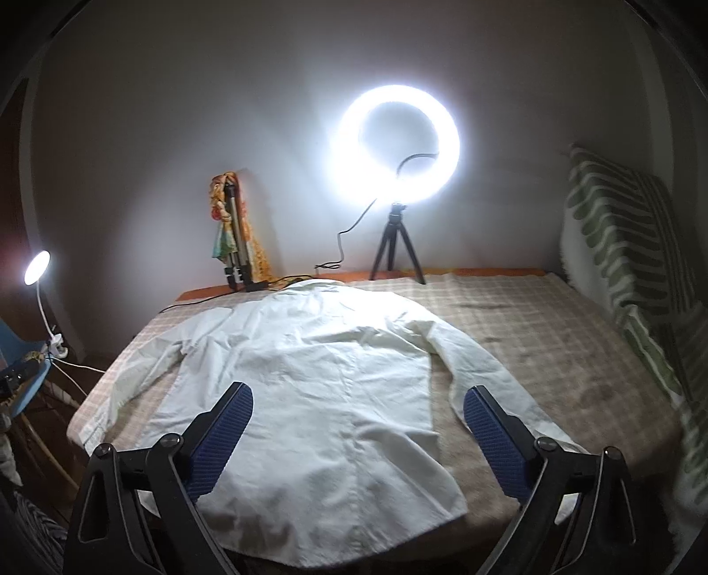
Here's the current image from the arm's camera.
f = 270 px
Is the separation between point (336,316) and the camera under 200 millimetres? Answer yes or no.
no
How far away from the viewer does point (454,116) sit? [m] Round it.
0.54
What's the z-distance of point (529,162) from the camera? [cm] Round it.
58
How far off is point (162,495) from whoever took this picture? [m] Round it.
0.04
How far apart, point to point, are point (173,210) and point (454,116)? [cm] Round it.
84
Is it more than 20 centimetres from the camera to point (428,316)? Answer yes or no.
yes
